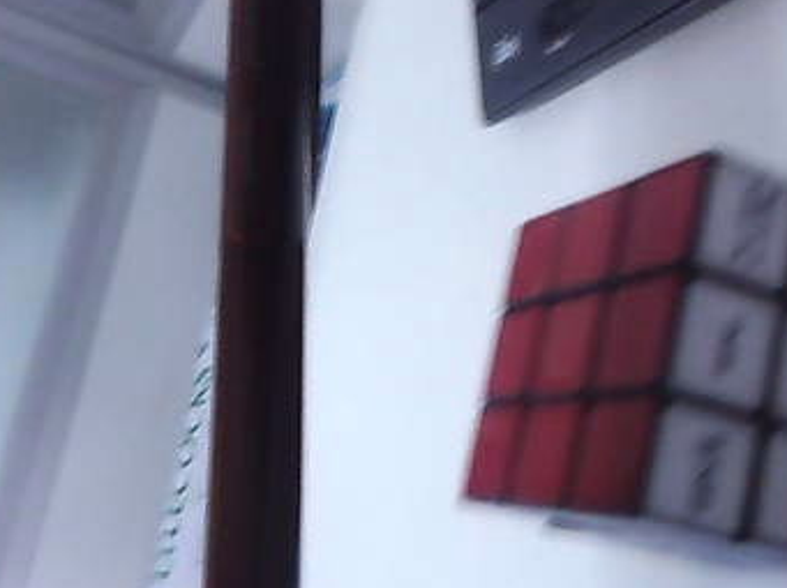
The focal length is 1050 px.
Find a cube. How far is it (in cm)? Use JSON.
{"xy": [725, 351], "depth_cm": 15.4}
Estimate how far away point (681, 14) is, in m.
0.265
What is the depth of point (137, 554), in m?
0.704
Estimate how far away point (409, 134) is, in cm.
45.1
